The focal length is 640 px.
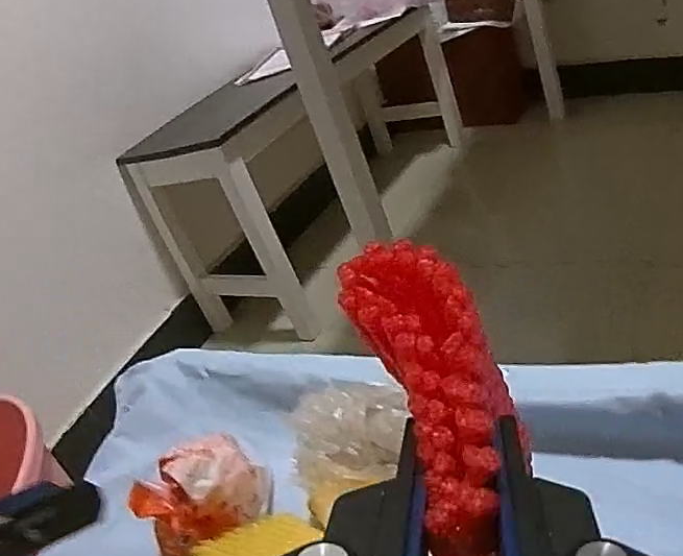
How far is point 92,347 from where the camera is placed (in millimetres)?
1186

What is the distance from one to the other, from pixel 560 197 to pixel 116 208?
962 mm

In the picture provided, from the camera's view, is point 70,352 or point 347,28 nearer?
point 70,352

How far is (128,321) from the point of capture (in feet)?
4.15

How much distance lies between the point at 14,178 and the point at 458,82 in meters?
1.23

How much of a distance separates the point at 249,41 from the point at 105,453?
4.414 ft

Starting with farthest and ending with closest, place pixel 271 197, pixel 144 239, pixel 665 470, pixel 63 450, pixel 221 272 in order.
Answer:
pixel 271 197
pixel 221 272
pixel 144 239
pixel 63 450
pixel 665 470

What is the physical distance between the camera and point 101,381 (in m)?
1.20

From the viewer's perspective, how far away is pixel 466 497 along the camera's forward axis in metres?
0.10

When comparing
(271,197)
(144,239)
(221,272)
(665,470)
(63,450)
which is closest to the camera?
(665,470)

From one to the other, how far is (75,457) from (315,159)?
39.95 inches

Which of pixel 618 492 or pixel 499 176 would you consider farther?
pixel 499 176

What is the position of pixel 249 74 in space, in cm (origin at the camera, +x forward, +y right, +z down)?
(142.3, -22.3, -46.3)

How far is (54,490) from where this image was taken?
23.1cm

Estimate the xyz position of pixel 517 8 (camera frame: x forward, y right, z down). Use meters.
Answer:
(1.609, 0.462, -0.745)

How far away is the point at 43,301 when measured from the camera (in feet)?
3.60

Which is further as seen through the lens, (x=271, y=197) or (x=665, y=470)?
(x=271, y=197)

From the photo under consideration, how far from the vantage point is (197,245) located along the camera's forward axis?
4.668ft

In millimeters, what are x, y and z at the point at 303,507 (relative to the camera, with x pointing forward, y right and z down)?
(299, -21, 111)

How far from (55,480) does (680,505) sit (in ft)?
1.20

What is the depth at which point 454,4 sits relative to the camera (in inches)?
66.00

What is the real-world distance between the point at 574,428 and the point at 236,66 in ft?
4.63

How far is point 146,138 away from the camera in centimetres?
128.3
